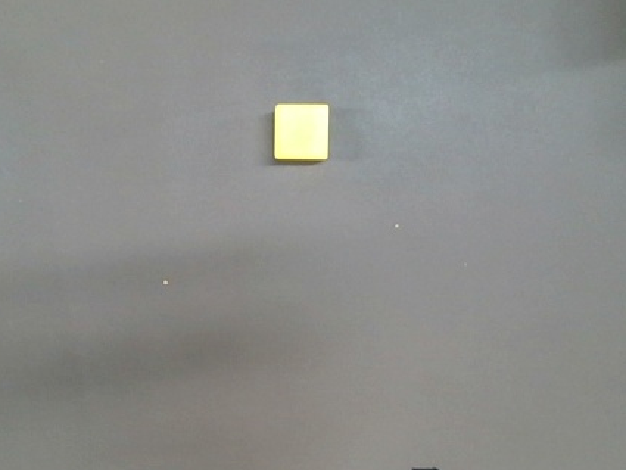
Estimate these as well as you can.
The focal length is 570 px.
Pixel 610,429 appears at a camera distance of 62.0 cm.
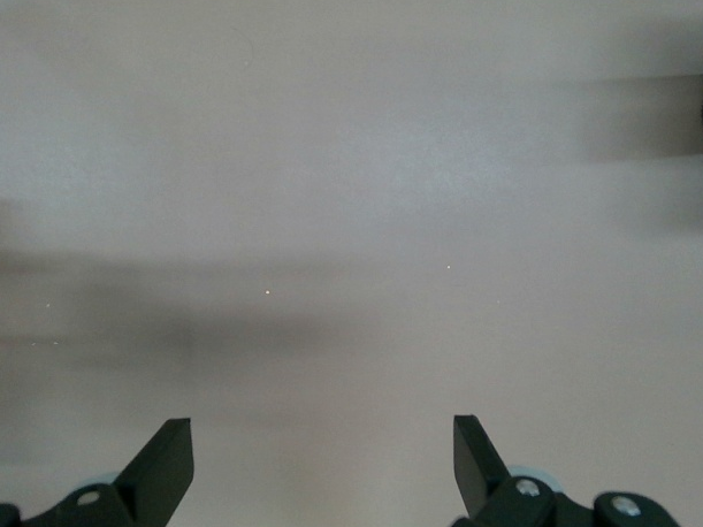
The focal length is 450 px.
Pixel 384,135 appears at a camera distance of 57.6 cm.
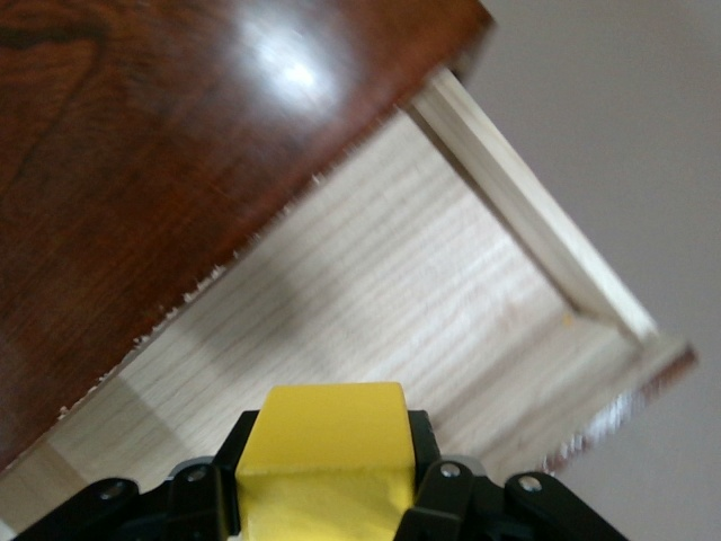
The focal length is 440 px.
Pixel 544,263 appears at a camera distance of 25.2 cm.
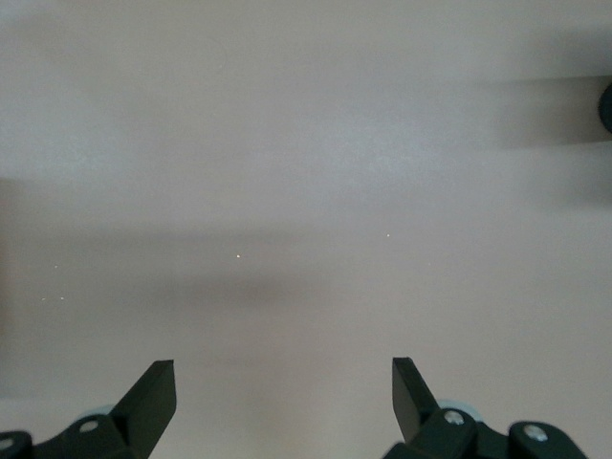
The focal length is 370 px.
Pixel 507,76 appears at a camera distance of 55.9 cm.
